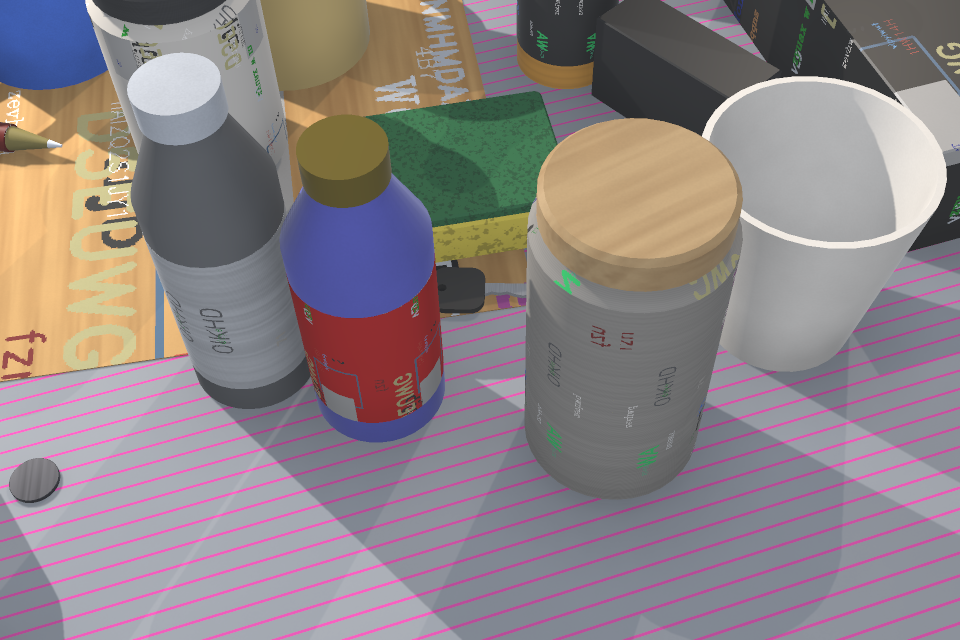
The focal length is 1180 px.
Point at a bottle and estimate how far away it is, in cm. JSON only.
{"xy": [363, 284], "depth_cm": 39.7}
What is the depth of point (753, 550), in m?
0.44
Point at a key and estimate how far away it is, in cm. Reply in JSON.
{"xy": [470, 289], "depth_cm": 51.7}
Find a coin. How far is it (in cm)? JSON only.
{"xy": [34, 480], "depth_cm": 46.6}
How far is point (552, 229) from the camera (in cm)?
35.4
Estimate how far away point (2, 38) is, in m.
0.58
